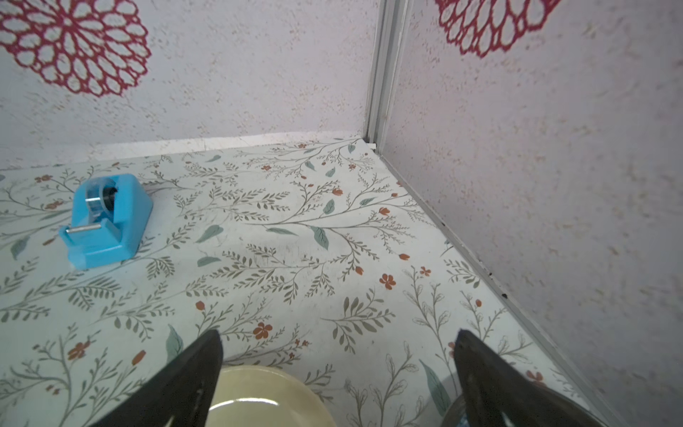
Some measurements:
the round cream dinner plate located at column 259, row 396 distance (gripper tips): 123 millimeters
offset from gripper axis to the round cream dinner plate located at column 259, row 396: left 58 millimeters, then down 103 millimeters
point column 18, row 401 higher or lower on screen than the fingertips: lower
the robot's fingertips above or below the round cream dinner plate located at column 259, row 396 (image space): above
